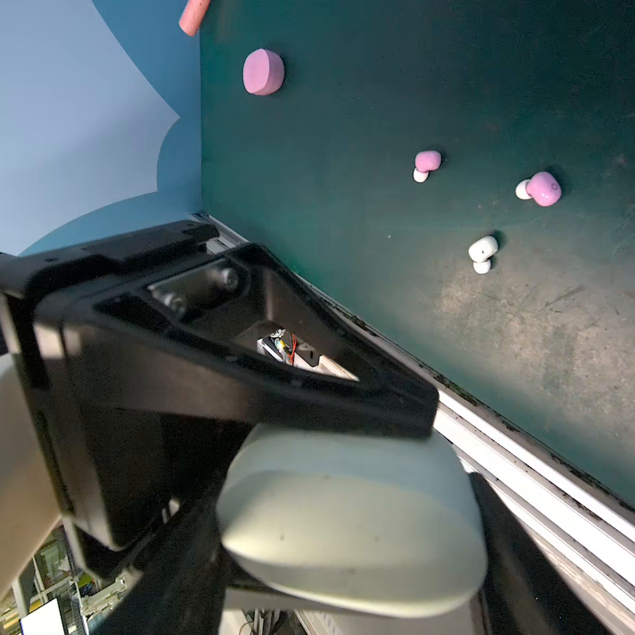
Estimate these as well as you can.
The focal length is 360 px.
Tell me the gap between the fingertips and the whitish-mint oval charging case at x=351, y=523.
2.2 centimetres
